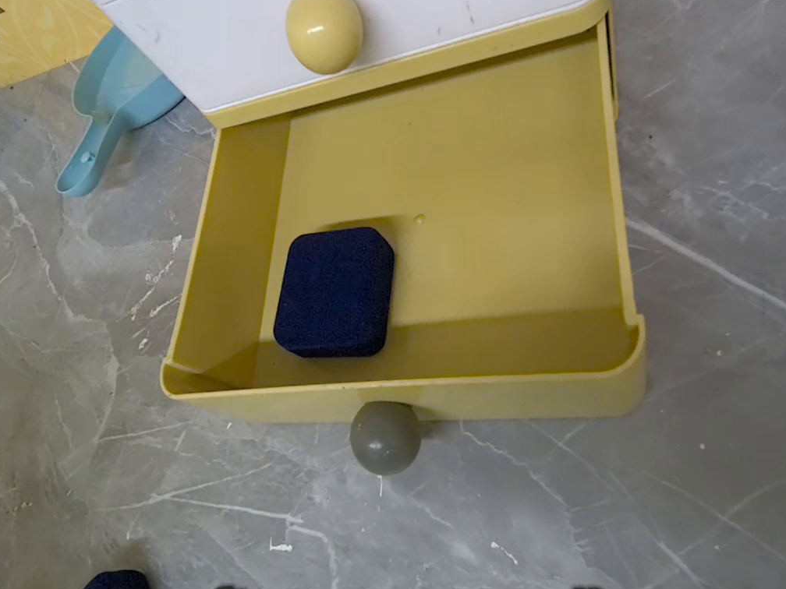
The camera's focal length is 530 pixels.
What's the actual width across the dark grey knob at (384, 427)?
27 mm
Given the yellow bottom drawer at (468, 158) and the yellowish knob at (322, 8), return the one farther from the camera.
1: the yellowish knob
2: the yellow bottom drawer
2: the yellow bottom drawer
